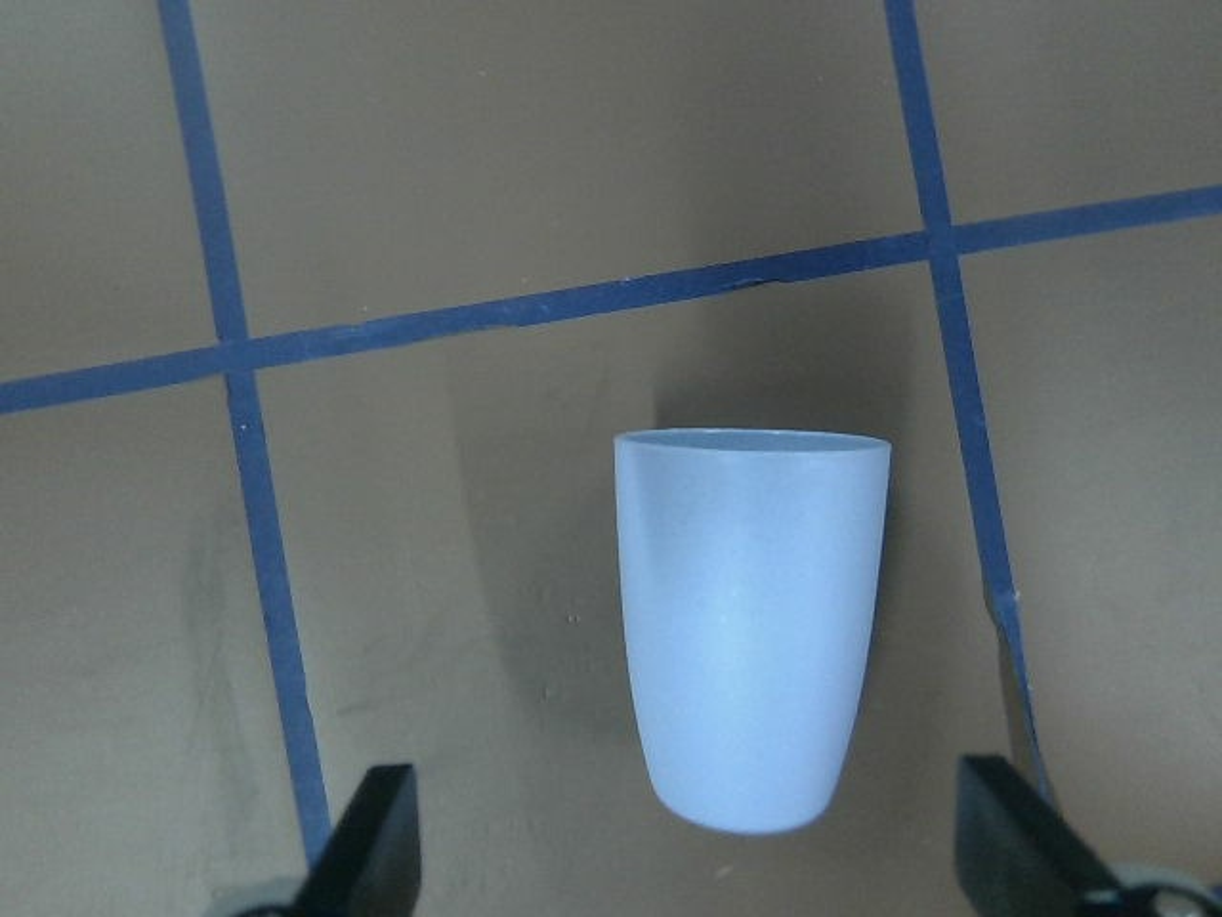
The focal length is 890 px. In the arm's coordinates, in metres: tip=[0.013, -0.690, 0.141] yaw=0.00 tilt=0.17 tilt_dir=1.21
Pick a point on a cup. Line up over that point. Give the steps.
Cup: pixel (749, 526)
Going straight down, the gripper lands at: (645, 690)
Error right in the image ≈ 0.026 m
Error up in the image ≈ 0.045 m
Image right, in the arm's axes = (cos(yaw), sin(yaw)) = (cos(0.00), sin(0.00)) = (1.000, 0.000)
Image up, in the arm's axes = (-sin(yaw), cos(yaw)) = (0.000, 1.000)
Move = error right × image right + error up × image up = 0.026 × (1.000, 0.000) + 0.045 × (0.000, 1.000) = (0.026, 0.045) m
New position = tip + move = (0.013, -0.690) + (0.026, 0.045) = (0.039, -0.645) m
Distance to move = √(0.026² + 0.045²) = 0.052 m
Lined up before moving (within 0.02 m)? 0.052 ≥ 0.02, so no
